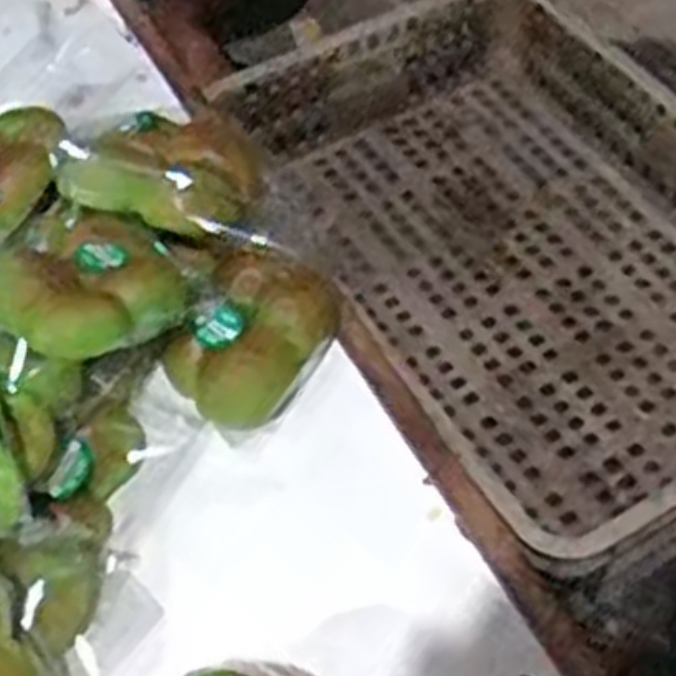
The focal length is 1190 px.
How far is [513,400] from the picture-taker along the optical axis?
106.7cm

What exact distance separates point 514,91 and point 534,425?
395mm

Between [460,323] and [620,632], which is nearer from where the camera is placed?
[620,632]

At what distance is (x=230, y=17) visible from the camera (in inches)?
53.26

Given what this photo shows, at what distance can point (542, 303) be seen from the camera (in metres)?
1.127

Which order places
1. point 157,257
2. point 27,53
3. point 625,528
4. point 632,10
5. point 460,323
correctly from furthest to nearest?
point 632,10 > point 460,323 > point 27,53 > point 625,528 > point 157,257

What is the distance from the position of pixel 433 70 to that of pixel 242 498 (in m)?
0.658

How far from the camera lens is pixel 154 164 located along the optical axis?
2.533 feet

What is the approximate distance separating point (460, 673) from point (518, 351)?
47.6cm

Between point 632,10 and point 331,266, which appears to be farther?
point 632,10

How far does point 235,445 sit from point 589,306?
1.597ft

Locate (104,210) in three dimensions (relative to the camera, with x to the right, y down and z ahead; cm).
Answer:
(-15.2, -8.3, 77.4)

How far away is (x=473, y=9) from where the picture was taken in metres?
1.236

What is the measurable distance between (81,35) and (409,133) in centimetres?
37.4

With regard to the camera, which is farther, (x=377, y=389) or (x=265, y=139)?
(x=265, y=139)

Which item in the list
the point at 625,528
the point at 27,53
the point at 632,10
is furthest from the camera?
the point at 632,10

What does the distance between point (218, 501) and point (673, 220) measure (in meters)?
0.615

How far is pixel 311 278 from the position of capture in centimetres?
77.4

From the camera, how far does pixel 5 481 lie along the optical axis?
64.3 cm

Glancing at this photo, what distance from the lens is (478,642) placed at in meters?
0.676

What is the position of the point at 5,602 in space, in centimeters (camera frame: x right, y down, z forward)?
(-16.9, 13.4, 62.3)

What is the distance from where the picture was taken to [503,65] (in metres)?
1.247

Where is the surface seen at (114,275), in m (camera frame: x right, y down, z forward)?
(-0.140, -0.040, 0.745)
